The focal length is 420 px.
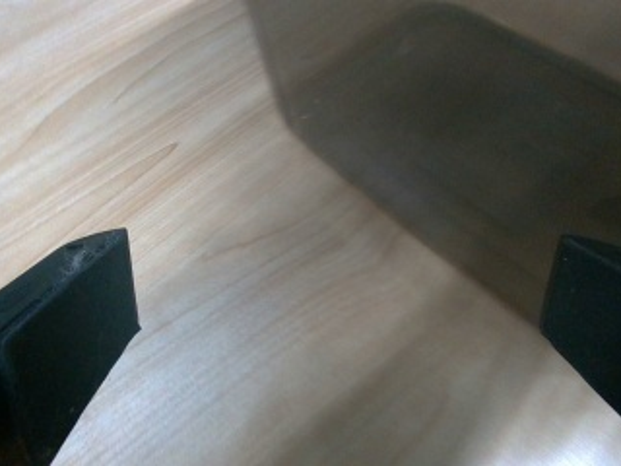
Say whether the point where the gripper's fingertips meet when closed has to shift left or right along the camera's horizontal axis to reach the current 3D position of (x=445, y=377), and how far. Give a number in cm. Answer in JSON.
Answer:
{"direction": "right", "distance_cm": 3.9}

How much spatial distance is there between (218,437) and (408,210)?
0.359 feet

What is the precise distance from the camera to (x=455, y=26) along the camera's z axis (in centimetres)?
22.4

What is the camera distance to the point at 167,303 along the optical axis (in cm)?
15.9

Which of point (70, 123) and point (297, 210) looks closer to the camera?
point (297, 210)

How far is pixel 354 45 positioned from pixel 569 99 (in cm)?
10.6

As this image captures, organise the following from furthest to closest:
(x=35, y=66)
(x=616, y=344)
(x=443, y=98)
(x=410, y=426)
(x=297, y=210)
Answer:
(x=35, y=66) → (x=443, y=98) → (x=297, y=210) → (x=410, y=426) → (x=616, y=344)

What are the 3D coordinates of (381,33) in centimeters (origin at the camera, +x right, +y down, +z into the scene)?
(3.7, -10.6, 22.4)

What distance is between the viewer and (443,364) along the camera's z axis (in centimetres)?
14.3

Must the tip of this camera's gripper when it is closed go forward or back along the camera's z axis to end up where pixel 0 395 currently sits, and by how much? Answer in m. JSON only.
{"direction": "back", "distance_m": 0.059}

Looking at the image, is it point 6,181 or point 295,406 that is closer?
point 295,406

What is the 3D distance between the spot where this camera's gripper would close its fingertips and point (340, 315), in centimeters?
4.6

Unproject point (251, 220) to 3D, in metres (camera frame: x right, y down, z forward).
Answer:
(-0.025, -0.005, 0.174)

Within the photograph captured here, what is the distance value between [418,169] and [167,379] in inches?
5.09

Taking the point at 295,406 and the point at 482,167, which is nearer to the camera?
the point at 295,406

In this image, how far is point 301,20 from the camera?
0.233 metres

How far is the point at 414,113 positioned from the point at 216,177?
0.314ft

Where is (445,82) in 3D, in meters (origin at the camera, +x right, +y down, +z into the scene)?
(0.065, -0.073, 0.205)

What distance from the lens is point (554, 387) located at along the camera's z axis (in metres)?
0.138

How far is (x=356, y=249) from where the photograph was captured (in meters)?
0.165

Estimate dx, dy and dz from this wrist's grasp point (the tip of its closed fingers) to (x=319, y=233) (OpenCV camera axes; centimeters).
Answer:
(-0.3, -0.7, 5.6)

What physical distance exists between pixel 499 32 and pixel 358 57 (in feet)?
0.246

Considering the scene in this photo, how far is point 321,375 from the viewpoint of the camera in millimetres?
144

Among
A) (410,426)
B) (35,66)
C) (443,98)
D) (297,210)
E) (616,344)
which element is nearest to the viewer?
(616,344)

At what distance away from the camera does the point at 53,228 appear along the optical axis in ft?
0.584

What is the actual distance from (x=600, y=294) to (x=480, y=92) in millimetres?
148

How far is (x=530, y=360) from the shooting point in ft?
0.468
